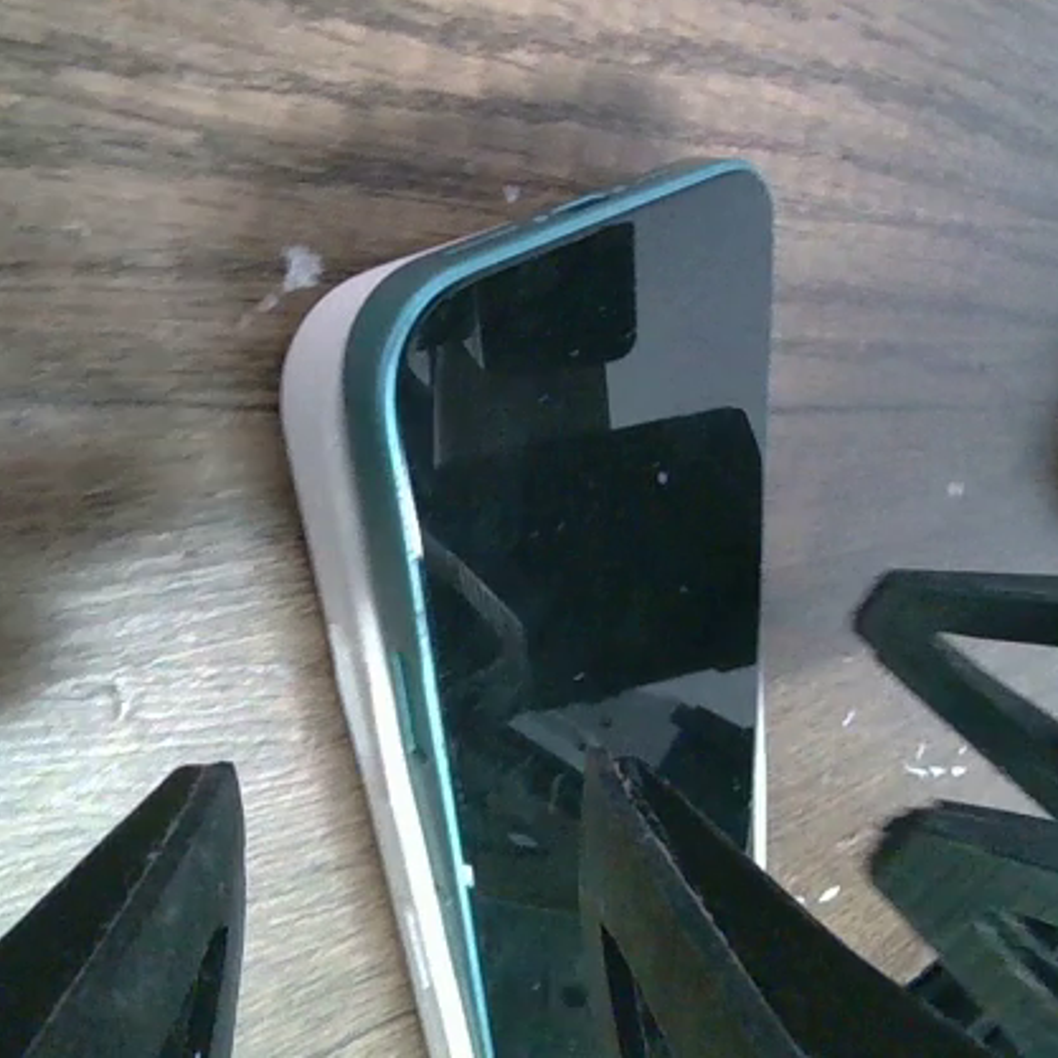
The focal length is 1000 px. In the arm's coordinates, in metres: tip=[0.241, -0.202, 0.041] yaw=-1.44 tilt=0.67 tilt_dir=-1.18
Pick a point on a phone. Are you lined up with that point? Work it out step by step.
Phone: at (529, 404)
Where the gripper would land, going straight down: (237, 680)
Offset right in the picture ≈ 0.025 m
Offset up in the picture ≈ 0.035 m
Picture right, in the arm's axes = (cos(yaw), sin(yaw)) = (cos(-1.44), sin(-1.44)) = (0.130, -0.991)
Picture up, in the arm's axes = (-sin(yaw), cos(yaw)) = (0.991, 0.130)
Move = offset right × picture right + offset up × picture up = 0.025 × (0.130, -0.991) + 0.035 × (0.991, 0.130) = (0.038, -0.020) m
Target = tip + move = (0.241, -0.202) + (0.038, -0.020) = (0.279, -0.222) m
Length of the move = √(0.038² + (-0.020)²) = 0.043 m
Lined up (within 0.02 m)? 0.043 ≥ 0.02, so no
